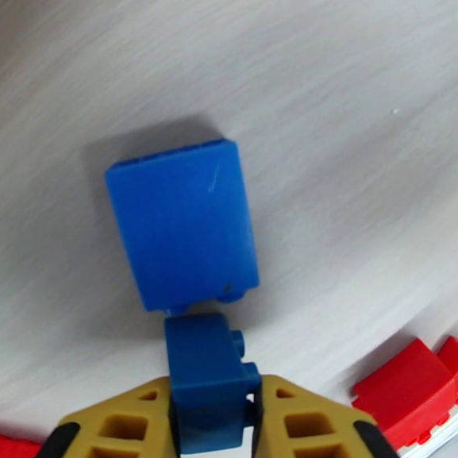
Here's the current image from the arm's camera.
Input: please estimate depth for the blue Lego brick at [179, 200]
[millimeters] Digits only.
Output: 75
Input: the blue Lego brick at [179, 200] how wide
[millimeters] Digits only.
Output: 30
